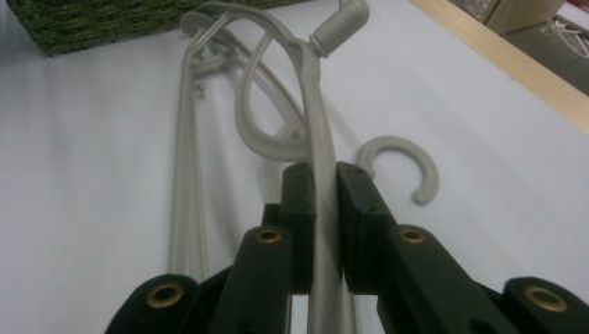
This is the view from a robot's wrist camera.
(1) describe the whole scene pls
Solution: A black gripper with brass-colored fittings is closed around or lined up with a grey plastic hanger on a white surface. More grey plastic hanger parts with curved hooks lie around it. A green woven item sits at the top left, and a light wood edge runs along the top right.
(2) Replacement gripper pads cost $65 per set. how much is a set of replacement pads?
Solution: $65 per set
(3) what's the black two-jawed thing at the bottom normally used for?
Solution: It's a gripper, used to grasp and hold objects.
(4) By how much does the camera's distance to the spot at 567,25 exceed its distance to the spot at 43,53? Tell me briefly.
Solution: Approximately 134.1 cm.
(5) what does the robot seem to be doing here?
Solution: Gripping or picking up an item
